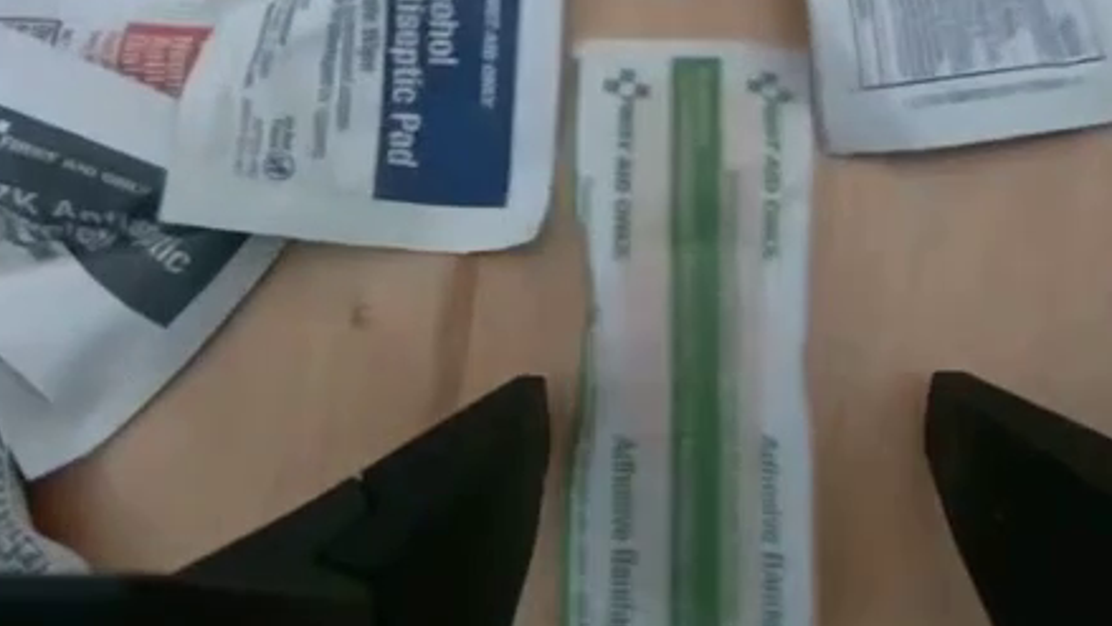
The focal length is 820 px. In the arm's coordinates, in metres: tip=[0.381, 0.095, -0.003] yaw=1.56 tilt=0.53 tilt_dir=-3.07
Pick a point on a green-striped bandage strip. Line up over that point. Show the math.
Green-striped bandage strip: at (690, 363)
Where the gripper would land: (734, 402)
Error right in the image: about -0.006 m
Error up in the image: about 0.005 m
Image right, in the arm's axes = (cos(yaw), sin(yaw)) = (cos(1.56), sin(1.56)) = (0.011, 1.000)
Image up, in the arm's axes = (-sin(yaw), cos(yaw)) = (-1.000, 0.011)
Move = error right * image right + error up * image up = -0.006 * (0.011, 1.000) + 0.005 * (-1.000, 0.011) = (-0.005, -0.006) m
Target = tip + move = (0.381, 0.095) + (-0.005, -0.006) = (0.376, 0.089) m
Distance to move = sqrt((-0.005)^2 + (-0.006)^2) = 0.008 m
Lined up before the move (within 0.02 m)? 0.008 < 0.02, so yes
